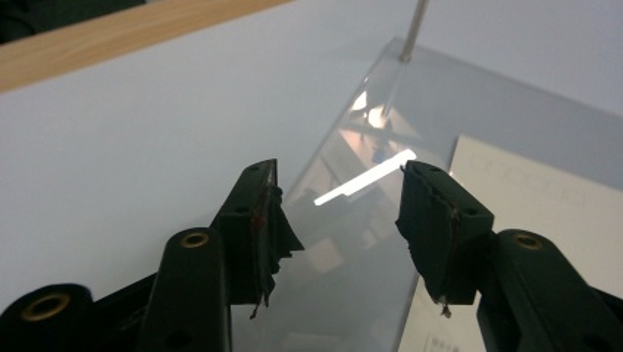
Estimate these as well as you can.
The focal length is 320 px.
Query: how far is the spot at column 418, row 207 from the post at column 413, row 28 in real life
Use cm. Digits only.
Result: 16.9
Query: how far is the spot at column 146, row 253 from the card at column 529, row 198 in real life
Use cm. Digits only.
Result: 20.2
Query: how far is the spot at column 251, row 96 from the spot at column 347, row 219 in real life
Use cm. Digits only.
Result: 10.3
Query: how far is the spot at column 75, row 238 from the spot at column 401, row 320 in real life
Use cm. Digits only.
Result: 16.2
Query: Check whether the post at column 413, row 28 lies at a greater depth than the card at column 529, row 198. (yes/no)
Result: yes
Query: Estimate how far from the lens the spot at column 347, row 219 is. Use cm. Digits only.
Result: 16.5
